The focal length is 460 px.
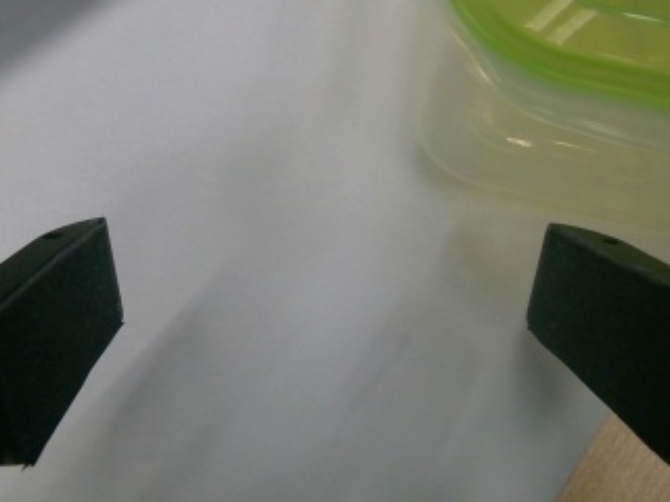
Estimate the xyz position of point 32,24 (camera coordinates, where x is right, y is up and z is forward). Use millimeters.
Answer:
(-113, 85, 159)

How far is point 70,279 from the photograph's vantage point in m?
0.07

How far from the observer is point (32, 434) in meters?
0.07

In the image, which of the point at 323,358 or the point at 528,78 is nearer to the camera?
the point at 323,358

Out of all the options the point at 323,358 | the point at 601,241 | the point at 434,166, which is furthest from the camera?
the point at 434,166

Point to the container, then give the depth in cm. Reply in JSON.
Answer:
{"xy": [583, 116], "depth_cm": 14.7}

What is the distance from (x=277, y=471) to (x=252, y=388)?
2.0cm

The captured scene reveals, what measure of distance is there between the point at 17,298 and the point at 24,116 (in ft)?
0.36

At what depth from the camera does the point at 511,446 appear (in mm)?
106

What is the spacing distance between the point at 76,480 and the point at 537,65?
176mm

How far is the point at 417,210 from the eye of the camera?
0.13 metres

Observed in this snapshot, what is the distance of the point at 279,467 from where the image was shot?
10.2 cm

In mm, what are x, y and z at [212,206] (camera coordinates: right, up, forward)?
(-36, 13, 130)

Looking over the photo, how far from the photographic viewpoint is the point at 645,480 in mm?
105

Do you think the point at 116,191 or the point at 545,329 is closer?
the point at 545,329

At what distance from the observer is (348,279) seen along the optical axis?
122 millimetres

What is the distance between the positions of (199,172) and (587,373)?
0.11 m

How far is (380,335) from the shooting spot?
116mm
